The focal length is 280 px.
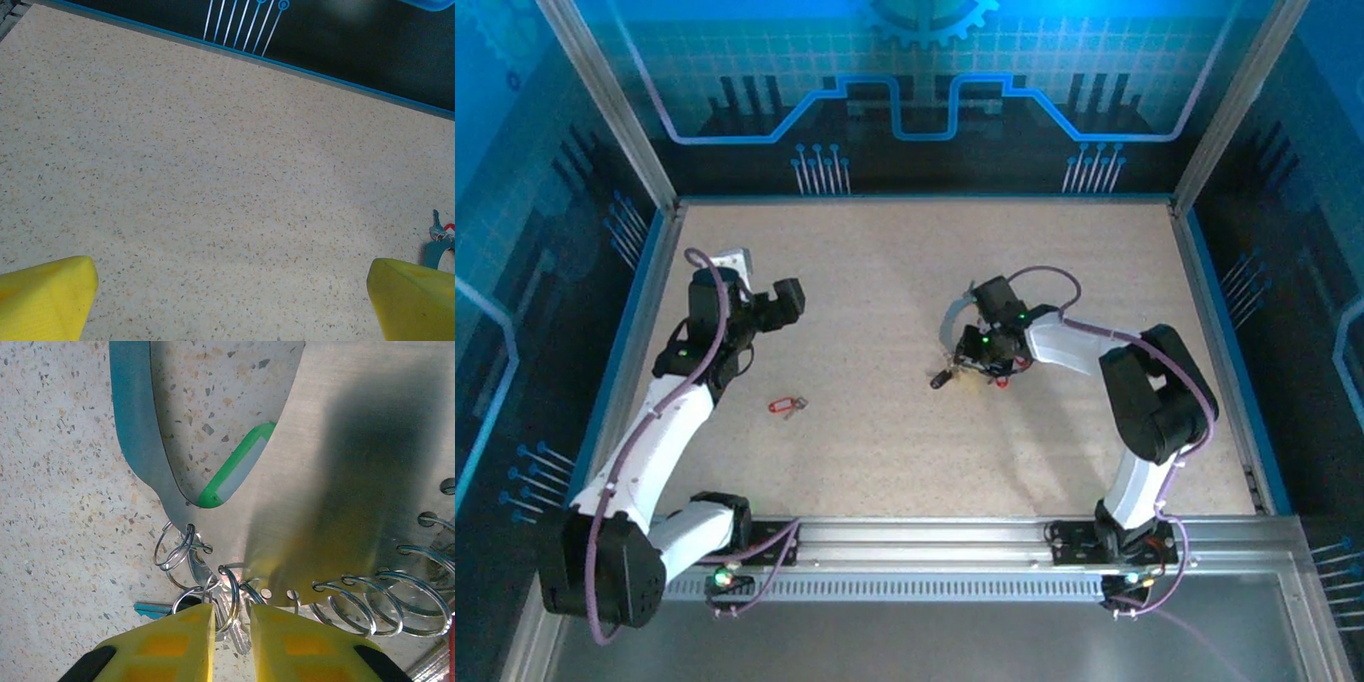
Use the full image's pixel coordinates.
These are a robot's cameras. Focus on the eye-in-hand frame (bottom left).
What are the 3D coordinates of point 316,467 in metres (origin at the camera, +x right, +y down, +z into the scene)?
(0.026, -0.014, 0.082)

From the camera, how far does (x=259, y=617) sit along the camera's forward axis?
7.8 centimetres

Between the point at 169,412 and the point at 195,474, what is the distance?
2.5 cm

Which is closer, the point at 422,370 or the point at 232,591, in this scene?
the point at 422,370

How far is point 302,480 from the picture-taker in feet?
0.280

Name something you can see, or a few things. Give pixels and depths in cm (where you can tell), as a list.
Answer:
- table (64,519): 15.2 cm
- green tag (234,469): 9.8 cm
- shiny plate (341,483): 8.1 cm
- keyring (190,539)

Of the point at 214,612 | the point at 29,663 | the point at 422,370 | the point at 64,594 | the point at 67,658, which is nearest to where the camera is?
the point at 422,370

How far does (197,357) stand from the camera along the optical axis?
0.311ft

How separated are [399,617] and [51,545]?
0.178 metres

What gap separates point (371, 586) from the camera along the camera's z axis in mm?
84

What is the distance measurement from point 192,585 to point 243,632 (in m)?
0.030

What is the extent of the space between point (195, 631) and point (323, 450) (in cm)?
6.1

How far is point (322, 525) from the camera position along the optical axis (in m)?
0.087

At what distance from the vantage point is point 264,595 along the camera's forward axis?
103mm

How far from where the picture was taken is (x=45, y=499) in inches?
6.14

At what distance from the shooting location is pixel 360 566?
3.34 inches

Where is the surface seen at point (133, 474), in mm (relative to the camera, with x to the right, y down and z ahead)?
(-41, -17, 121)

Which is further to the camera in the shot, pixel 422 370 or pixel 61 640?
pixel 61 640
